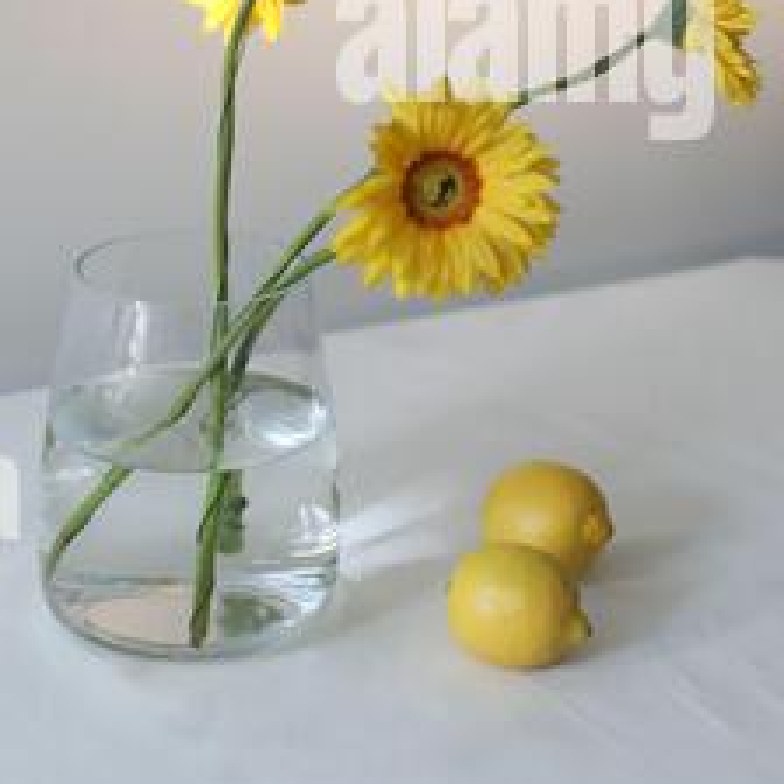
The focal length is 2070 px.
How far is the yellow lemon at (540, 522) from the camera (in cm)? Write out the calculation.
Edges: (487, 488), (612, 538)
True size: about 7.6 cm
Size in pixels = sqrt((612 - 487)^2 + (538 - 488)^2) = 135 px
Depth = focal length * true size / size in pixels = 2070 * 7.6 / 135 = 116.5 cm
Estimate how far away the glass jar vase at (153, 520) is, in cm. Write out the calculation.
Edges: (188, 233), (188, 657)
True size: about 22.2 cm
Size in pixels = 657 - 233 = 424 px
Depth = focal length * true size / size in pixels = 2070 * 22.2 / 424 = 108.4 cm
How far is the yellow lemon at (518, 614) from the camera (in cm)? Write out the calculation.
Edges: (446, 618), (588, 618)
True size: about 7.3 cm
Size in pixels = 588 - 446 = 142 px
Depth = focal length * true size / size in pixels = 2070 * 7.3 / 142 = 106.4 cm
